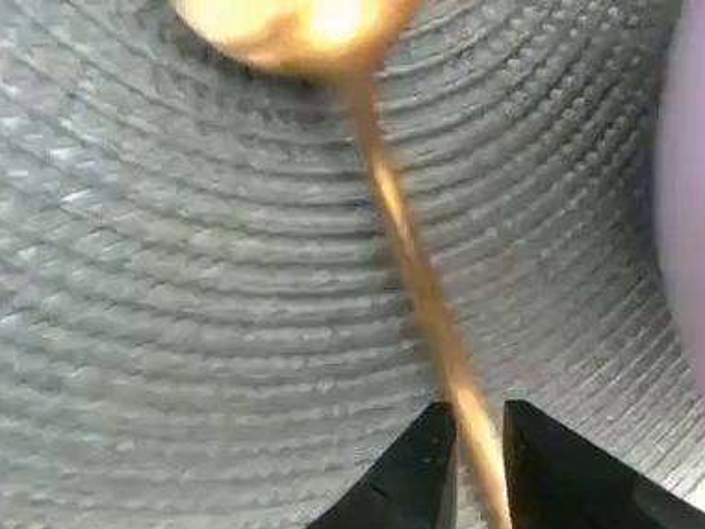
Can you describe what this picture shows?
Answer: A shiny gold spoon lies on a grey woven surface with curved ridges, with black gripper fingers at its handle and part of a light purple object at the right edge.
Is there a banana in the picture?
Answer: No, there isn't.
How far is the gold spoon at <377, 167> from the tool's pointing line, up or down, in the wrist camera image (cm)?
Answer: up 5
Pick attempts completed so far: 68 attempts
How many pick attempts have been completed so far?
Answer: 68 attempts.
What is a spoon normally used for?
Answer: Eating, stirring or scooping food.
